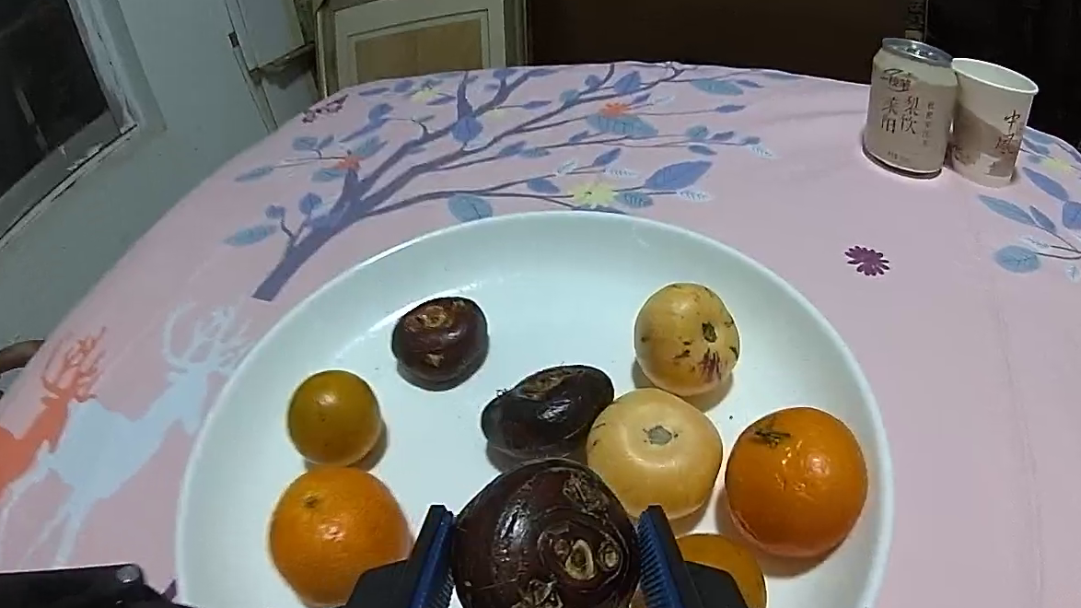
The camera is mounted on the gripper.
To move the mandarin at (797,467) farther from the middle of the picture, which way would it have to go, left or right?
Answer:
Right.
If the mandarin at (797,467) were shoved sideways into the yellow fruit at (331,409), which side of the mandarin at (797,467) would take the hit, right or left, as the camera sees it?
Answer:
Left.
Flicking between left and right images of a stereo camera here, which would appear to jump more: the mandarin at (797,467) or the dark brown round fruit at (439,343)?
Answer:
The mandarin.
